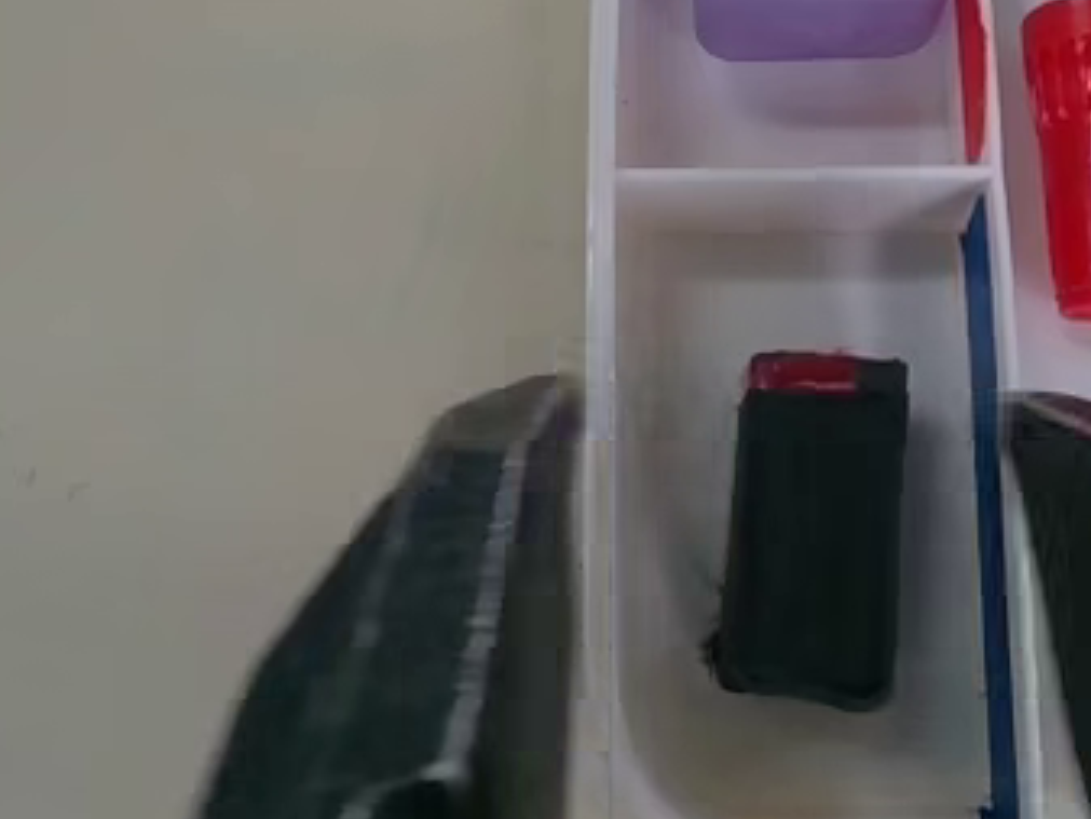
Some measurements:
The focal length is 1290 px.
- Does the small black block at [814, 522] have a width above 0.03 m? Format: JSON
- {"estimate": false}
- Should the small black block at [814, 522] be slid right or left to be centred horizontally, assuming the camera doesn't move? Format: JSON
- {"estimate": "left"}
